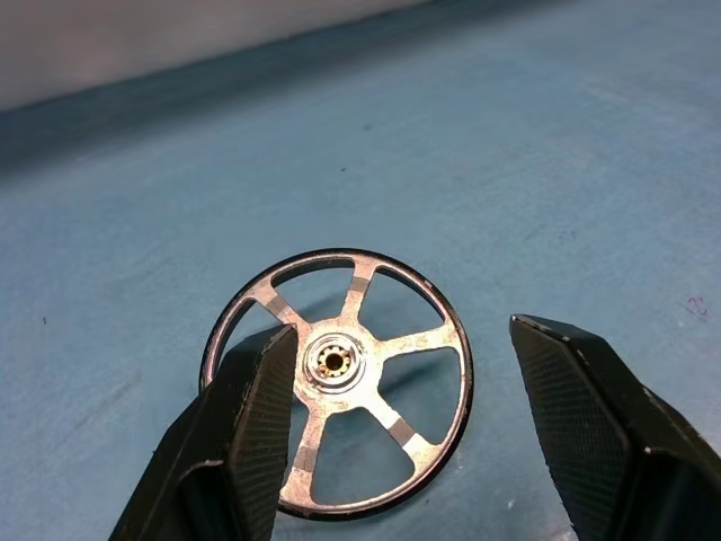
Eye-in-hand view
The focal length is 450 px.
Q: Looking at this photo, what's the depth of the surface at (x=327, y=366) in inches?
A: 5.4in.
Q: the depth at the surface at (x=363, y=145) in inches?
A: 11.4in.
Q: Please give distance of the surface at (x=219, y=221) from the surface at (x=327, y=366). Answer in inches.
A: 5.7in.
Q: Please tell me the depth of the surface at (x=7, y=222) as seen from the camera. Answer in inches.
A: 10.6in.
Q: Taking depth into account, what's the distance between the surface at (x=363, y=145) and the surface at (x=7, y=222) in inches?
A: 8.9in.
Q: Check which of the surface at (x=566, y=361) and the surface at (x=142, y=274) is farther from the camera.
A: The surface at (x=142, y=274).
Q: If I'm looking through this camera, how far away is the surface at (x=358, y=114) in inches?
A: 12.6in.
